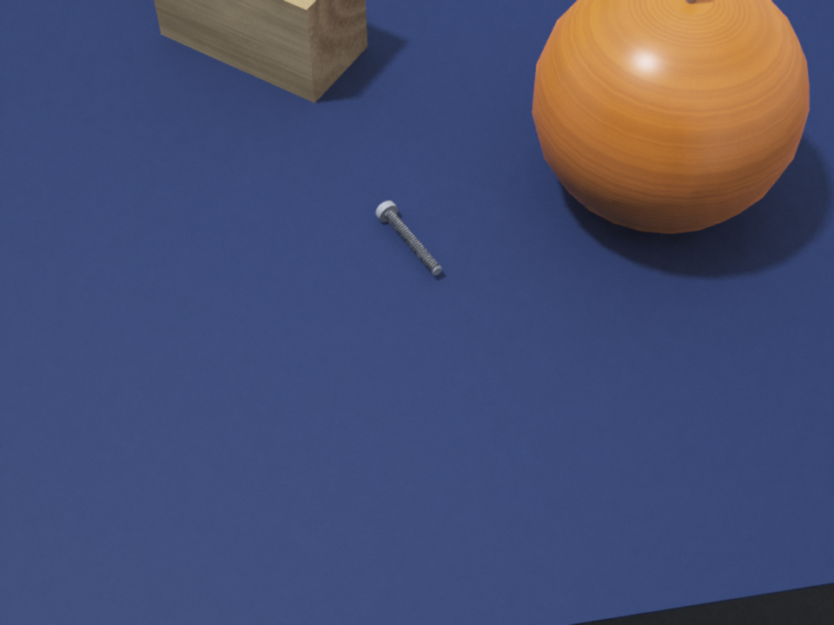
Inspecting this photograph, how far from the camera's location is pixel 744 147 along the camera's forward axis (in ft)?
0.93

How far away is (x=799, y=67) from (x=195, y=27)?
0.559 ft

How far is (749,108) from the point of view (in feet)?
0.92

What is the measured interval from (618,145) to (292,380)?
0.10 meters

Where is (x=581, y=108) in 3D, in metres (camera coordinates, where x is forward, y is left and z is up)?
(0.287, -0.038, 0.047)

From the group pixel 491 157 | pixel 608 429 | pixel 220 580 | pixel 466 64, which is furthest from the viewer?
pixel 466 64

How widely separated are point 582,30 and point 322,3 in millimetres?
78

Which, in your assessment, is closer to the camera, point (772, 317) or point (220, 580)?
point (220, 580)

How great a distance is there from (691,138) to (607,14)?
0.04 metres

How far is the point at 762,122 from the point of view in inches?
11.08

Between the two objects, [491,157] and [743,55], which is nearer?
[743,55]

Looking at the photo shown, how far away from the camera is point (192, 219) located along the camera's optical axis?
1.071 ft

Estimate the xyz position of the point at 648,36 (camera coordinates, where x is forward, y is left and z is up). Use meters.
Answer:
(0.280, -0.053, 0.063)

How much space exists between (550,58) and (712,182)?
49 mm

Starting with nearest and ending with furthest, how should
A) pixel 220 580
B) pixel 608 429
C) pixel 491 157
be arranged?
pixel 220 580 → pixel 608 429 → pixel 491 157

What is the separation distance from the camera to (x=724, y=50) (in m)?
0.28

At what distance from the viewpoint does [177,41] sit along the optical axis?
36.7 centimetres

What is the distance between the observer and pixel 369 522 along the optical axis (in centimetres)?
27.4

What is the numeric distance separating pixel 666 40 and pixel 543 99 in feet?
0.11

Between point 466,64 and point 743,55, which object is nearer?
point 743,55

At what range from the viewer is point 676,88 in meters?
0.28

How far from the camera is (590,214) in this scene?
1.075ft

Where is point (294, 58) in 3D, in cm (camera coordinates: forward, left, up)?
(34.3, 3.4, 7.1)
